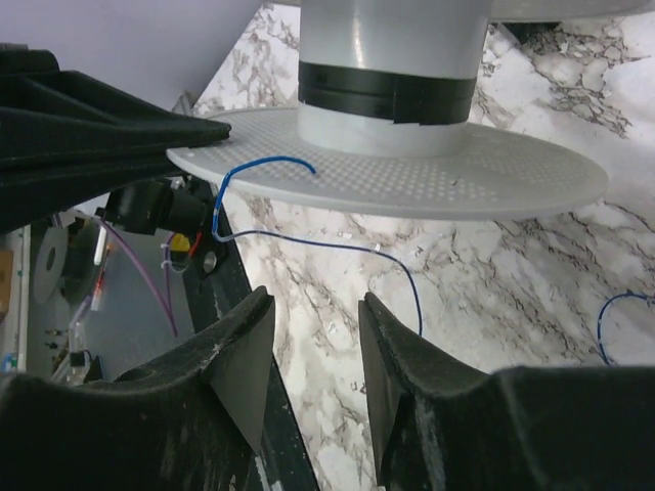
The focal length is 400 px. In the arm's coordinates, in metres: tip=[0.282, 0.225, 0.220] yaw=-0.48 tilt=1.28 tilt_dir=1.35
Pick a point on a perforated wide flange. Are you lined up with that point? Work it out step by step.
Perforated wide flange: at (508, 176)
Spot straight below the gripper: (501, 338)
Offset right in the picture ≈ 0.065 m
Offset up in the picture ≈ 0.042 m
Picture right, in the arm's axes = (cos(yaw), sin(yaw)) = (cos(-0.48), sin(-0.48)) = (0.887, -0.462)
Picture up, in the arm's axes = (-sin(yaw), cos(yaw)) = (0.462, 0.887)
Move = offset right * picture right + offset up * picture up = 0.065 * (0.887, -0.462) + 0.042 * (0.462, 0.887) = (0.077, 0.007) m
Target = tip + move = (0.282, 0.225) + (0.077, 0.007) = (0.359, 0.232) m
Length of the move = sqrt(0.077^2 + 0.007^2) = 0.077 m
Lined up (within 0.02 m)? 0.077 >= 0.02, so no
